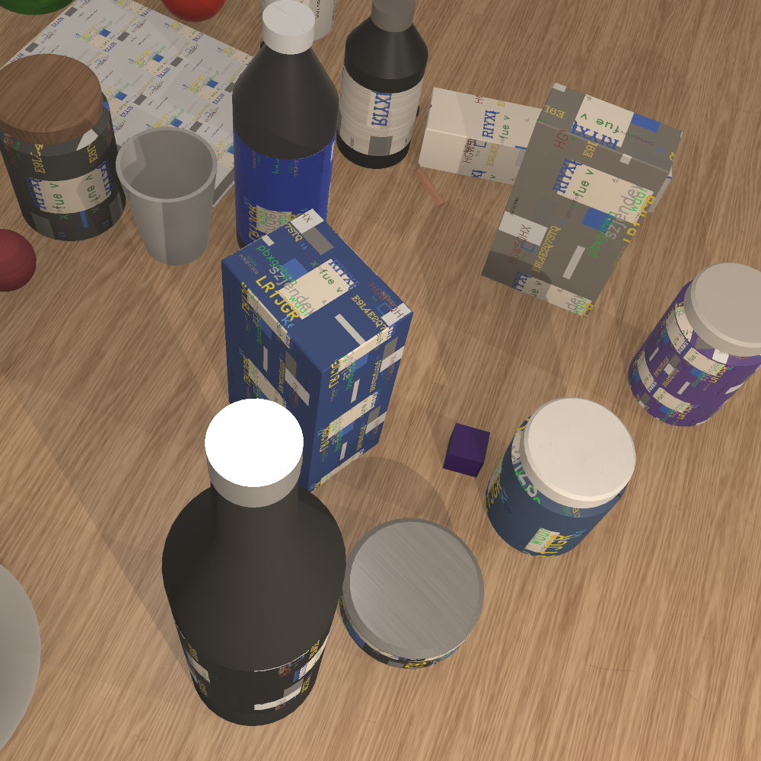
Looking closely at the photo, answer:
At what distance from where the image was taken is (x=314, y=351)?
1.515 feet

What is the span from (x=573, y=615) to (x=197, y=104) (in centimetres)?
47.5

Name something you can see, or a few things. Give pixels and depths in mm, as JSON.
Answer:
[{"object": "cup", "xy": [170, 176], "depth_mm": 658}, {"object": "jar", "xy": [559, 476], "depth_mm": 516}]

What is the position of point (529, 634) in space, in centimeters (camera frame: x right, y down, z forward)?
(9.2, 15.7, 57.0)

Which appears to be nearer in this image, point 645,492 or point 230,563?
point 230,563

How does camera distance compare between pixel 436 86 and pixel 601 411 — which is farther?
pixel 436 86

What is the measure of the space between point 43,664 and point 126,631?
0.048m

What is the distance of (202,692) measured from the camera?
1.635ft

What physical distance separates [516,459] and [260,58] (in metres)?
0.280

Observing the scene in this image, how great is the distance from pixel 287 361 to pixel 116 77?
370 millimetres

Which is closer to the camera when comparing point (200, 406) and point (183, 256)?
point (200, 406)

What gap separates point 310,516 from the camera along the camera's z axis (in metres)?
0.354

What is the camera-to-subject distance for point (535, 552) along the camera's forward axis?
583 mm

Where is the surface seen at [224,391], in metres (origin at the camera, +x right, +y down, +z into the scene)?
(-0.107, 0.008, 0.627)

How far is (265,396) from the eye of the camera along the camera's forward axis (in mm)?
551

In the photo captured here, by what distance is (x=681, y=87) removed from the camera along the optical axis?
0.830 metres

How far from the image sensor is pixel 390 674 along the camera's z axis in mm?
549

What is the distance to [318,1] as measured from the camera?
76.0 centimetres
